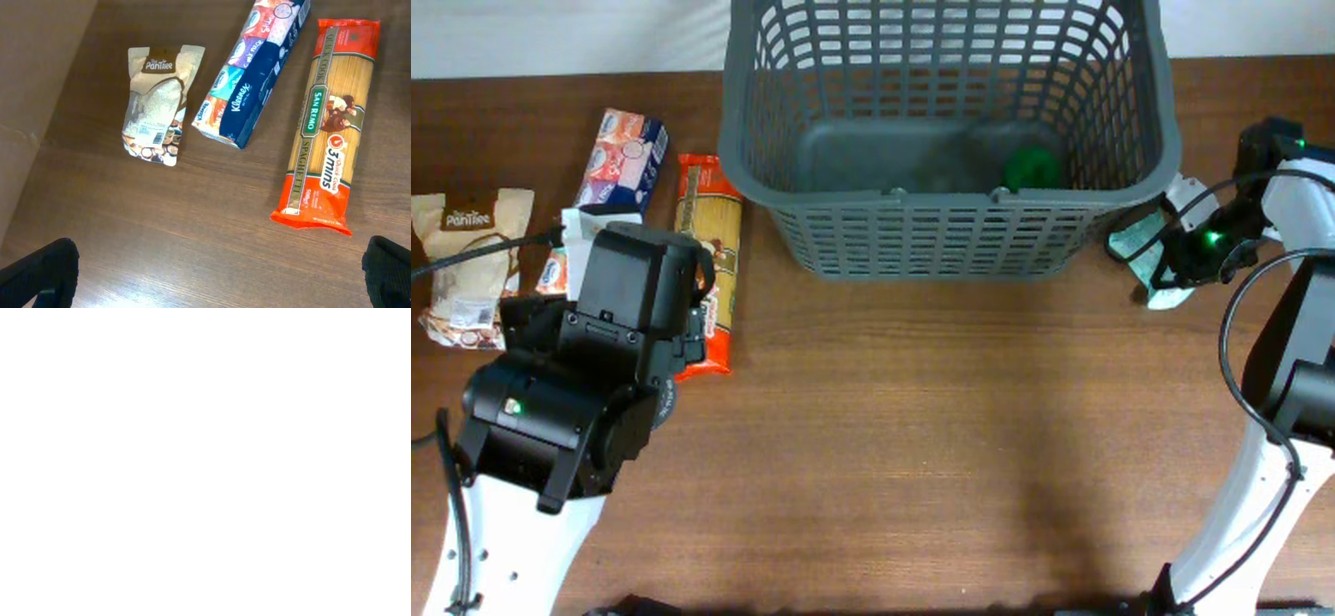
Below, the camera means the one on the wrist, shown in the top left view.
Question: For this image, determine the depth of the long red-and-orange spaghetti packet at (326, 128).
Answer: 0.346 meters

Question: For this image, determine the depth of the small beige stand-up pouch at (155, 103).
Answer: 0.486 meters

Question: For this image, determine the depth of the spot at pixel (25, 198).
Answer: 0.580 meters

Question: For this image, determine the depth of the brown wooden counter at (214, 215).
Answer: 0.413 meters

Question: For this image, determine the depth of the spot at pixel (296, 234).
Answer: 0.359 meters

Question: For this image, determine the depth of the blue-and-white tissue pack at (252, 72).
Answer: 0.391 meters

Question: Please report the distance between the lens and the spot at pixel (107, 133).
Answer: 0.541 meters

